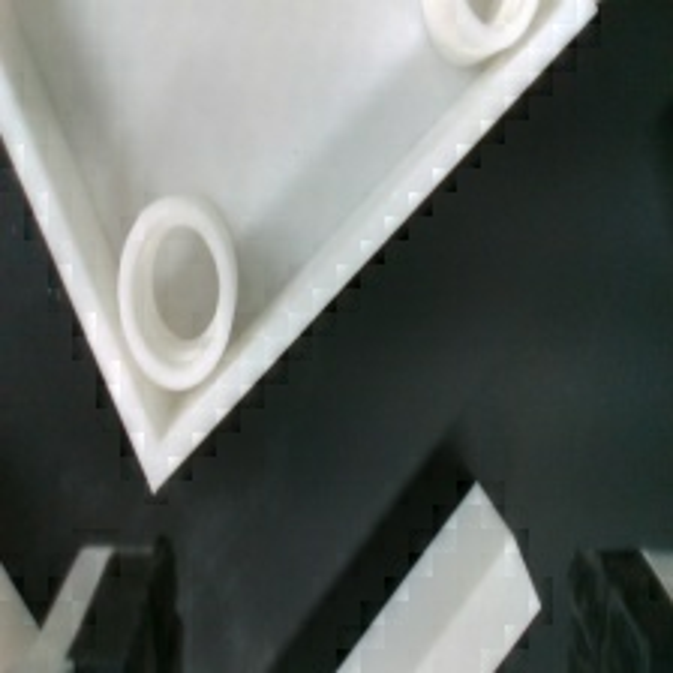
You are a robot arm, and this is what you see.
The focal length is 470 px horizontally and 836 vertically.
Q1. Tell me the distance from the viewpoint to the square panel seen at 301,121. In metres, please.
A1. ~0.17m

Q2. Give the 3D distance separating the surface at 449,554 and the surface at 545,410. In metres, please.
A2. ~0.05m

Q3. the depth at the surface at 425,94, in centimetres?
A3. ~17cm

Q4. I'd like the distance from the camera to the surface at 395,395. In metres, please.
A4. ~0.18m

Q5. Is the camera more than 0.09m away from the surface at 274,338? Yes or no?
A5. yes

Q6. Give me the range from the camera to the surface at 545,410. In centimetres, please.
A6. ~20cm

